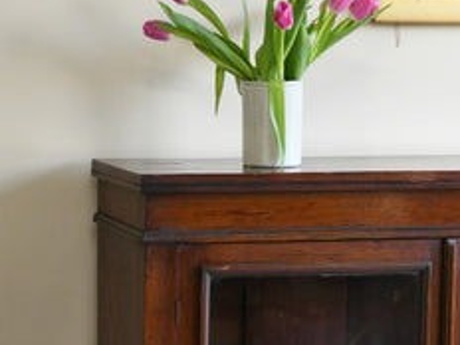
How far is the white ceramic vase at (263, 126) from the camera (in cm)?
343.9
